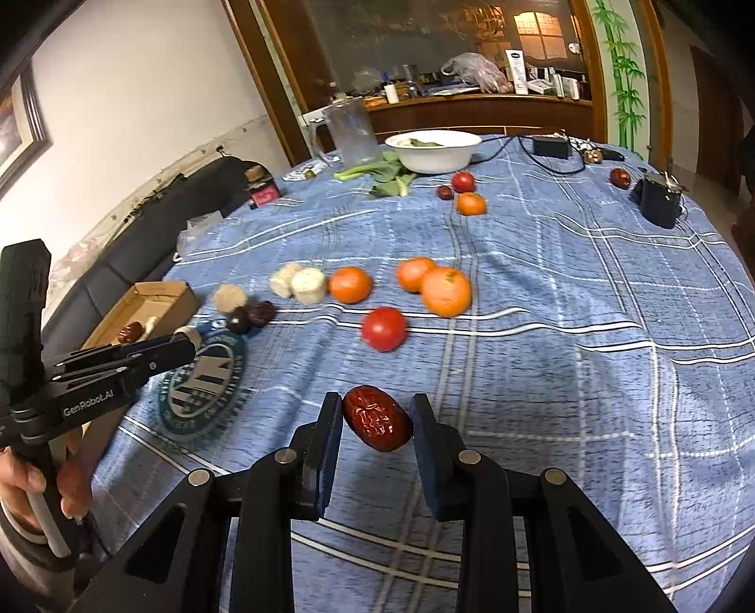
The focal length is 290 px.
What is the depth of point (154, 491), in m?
0.160
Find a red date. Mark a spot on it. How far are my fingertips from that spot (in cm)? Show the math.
Where the fingertips would meet: at (375, 405), depth ≈ 12.9 cm
Red date: at (376, 418), depth ≈ 10.9 cm
Forward = object depth - fingertip depth = 10.9 - 12.9 = -2.0 cm
Right of the fingertips ≈ 0.0 cm
Down from the fingertips ≈ 0.0 cm
Total distance = sqrt(forward^2 + right^2 + down^2) = sqrt((-2.0)^2 + 0.0^2 + 0.0^2) = 2.0 cm
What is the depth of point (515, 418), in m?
0.143
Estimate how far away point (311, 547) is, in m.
0.121
